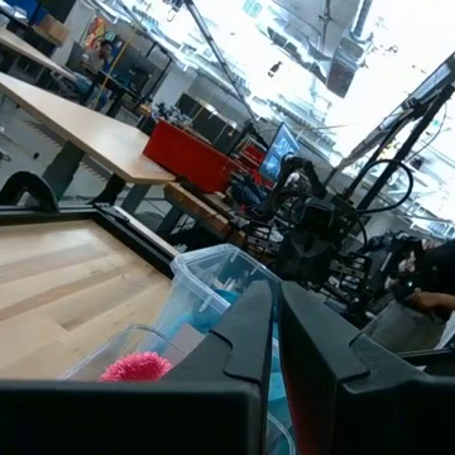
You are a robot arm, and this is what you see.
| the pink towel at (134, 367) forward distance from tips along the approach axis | 9.5 centimetres. |
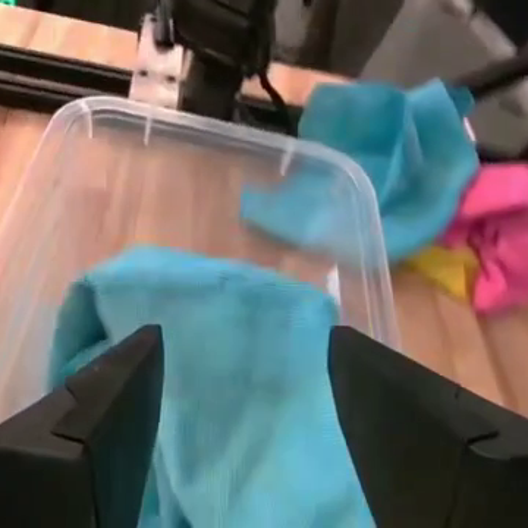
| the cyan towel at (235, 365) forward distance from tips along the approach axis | 10.3 centimetres. |
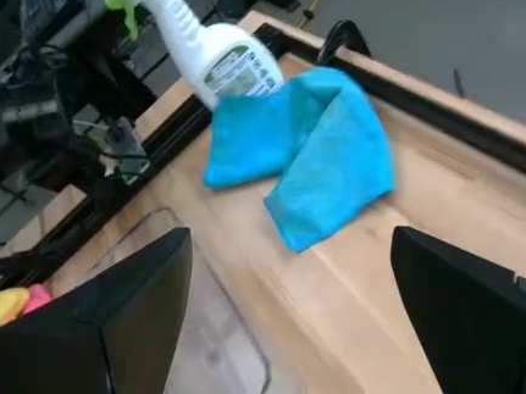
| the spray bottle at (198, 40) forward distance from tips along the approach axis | 41.3 centimetres. |
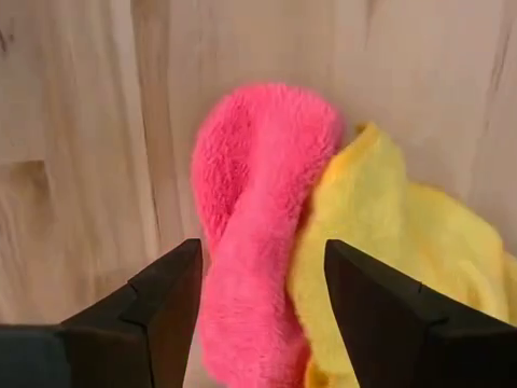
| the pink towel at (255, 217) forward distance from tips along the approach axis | 3.2 centimetres. |
